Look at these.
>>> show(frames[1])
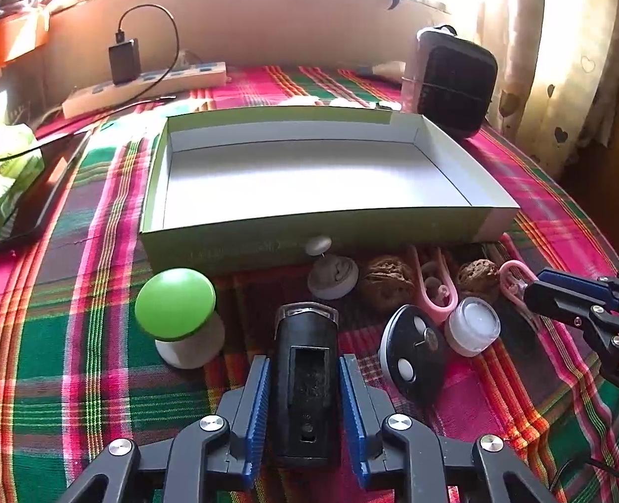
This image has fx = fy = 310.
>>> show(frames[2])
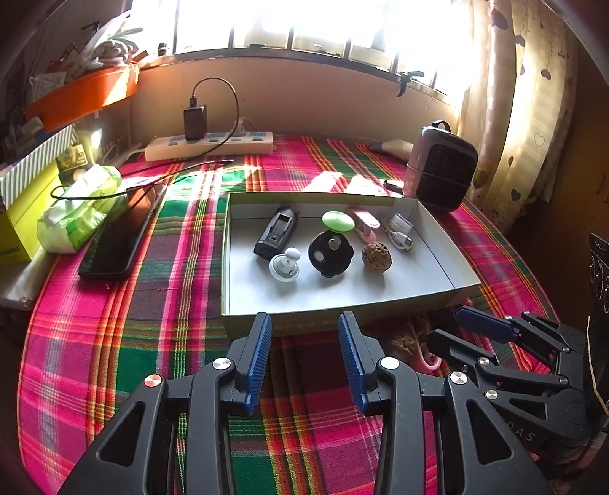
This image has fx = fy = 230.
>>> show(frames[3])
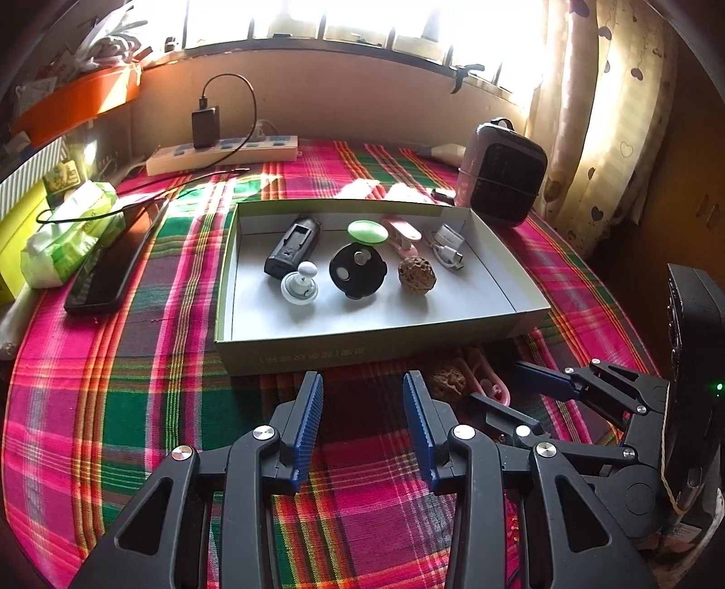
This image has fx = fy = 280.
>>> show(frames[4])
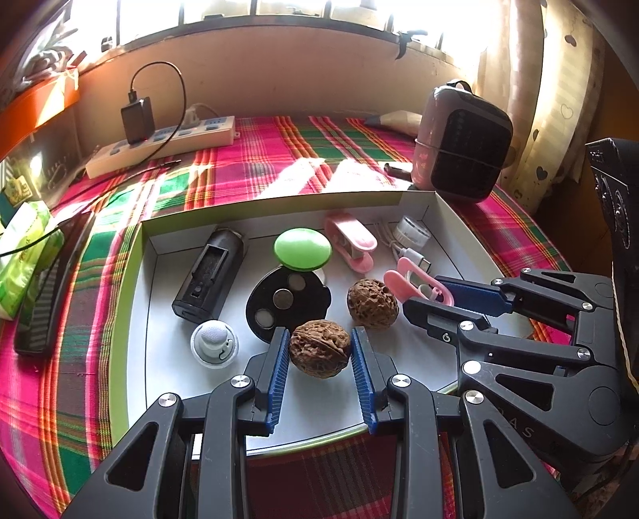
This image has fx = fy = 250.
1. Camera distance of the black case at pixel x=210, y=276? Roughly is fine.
13 cm
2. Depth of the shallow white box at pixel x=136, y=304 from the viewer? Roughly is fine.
12 cm
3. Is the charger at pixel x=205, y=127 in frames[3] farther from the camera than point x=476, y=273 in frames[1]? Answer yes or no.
yes
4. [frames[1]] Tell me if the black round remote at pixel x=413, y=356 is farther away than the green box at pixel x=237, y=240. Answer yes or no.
no
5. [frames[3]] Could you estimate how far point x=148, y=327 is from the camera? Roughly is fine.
16 cm
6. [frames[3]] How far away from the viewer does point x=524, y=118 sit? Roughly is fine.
52 cm
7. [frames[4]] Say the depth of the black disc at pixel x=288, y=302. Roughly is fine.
12 cm
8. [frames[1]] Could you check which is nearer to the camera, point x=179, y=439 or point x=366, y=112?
point x=179, y=439
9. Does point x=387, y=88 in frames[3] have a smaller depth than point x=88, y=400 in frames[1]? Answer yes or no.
no
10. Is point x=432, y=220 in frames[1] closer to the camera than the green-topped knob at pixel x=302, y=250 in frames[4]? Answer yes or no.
no
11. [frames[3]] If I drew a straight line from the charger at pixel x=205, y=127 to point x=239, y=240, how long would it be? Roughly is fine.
27 cm
